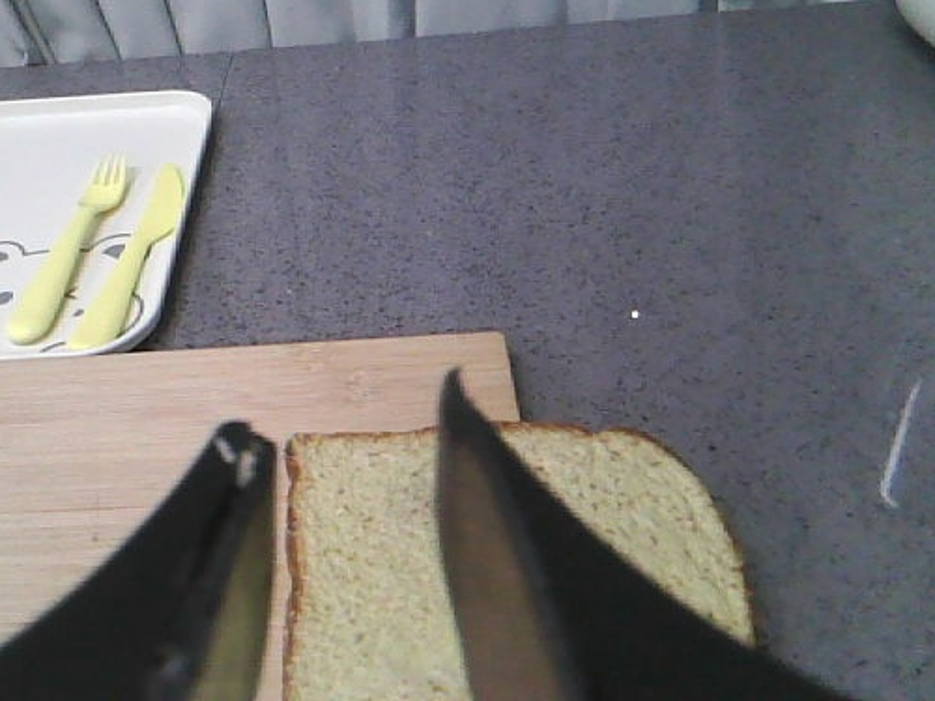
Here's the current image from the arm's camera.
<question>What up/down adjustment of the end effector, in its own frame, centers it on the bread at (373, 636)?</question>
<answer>Move the gripper 6 in down.</answer>
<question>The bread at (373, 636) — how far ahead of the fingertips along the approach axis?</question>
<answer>Around 5 in to go.</answer>
